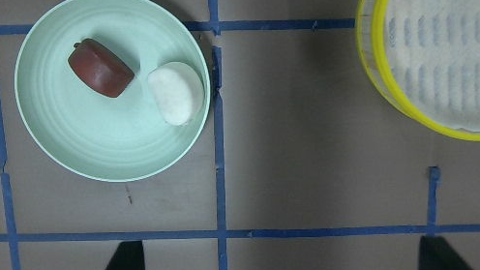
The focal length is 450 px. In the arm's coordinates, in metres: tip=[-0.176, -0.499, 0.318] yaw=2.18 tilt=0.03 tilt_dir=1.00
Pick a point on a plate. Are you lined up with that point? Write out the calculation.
Plate: pixel (104, 137)
Spot straight below the gripper: (253, 99)
Error right in the picture ≈ -0.164 m
Error up in the picture ≈ -0.037 m
Picture right, in the arm's axes = (cos(yaw), sin(yaw)) = (cos(2.18), sin(2.18)) = (-0.572, 0.820)
Picture up, in the arm's axes = (-sin(yaw), cos(yaw)) = (-0.820, -0.572)
Move = error right × picture right + error up × picture up = -0.164 × (-0.572, 0.820) + (-0.037) × (-0.820, -0.572) = (0.124, -0.113) m
Target = tip + move = (-0.176, -0.499) + (0.124, -0.113) = (-0.052, -0.612) m
Distance to move = √(0.124² + (-0.113)²) = 0.168 m
Lined up (within 0.02 m)? 0.168 ≥ 0.02, so no
